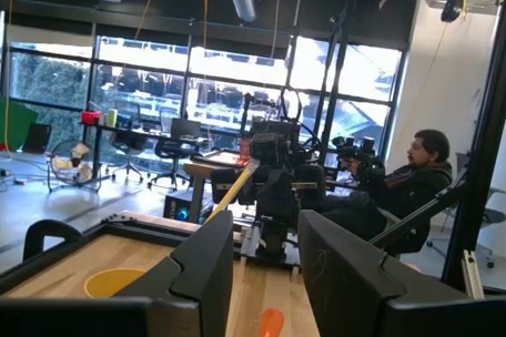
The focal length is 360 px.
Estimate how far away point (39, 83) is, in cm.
469.7
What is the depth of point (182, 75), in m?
4.524
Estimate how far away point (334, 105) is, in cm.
421.1
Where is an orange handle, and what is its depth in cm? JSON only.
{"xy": [273, 317], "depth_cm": 33.3}
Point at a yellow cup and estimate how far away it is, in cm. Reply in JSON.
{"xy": [111, 279], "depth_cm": 38.7}
